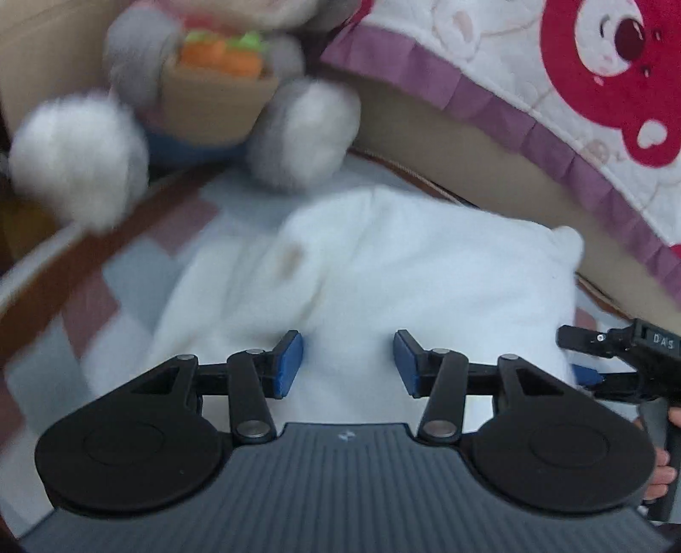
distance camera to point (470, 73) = 9.6in
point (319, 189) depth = 12.7in
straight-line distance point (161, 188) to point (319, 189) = 6.4in
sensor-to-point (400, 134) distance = 13.5in
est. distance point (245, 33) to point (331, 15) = 3.2in
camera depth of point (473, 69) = 9.5in
